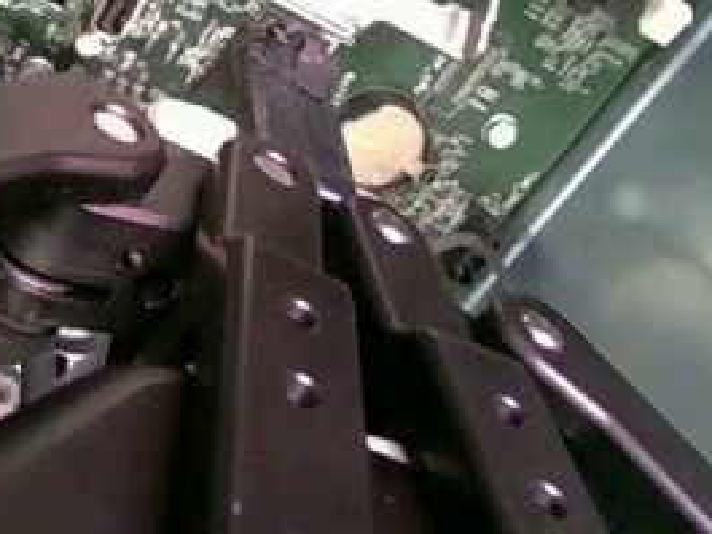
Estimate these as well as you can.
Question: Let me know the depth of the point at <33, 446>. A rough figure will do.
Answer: 3 inches

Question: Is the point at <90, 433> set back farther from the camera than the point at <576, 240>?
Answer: nope

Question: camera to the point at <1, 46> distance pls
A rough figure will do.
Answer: 8 inches

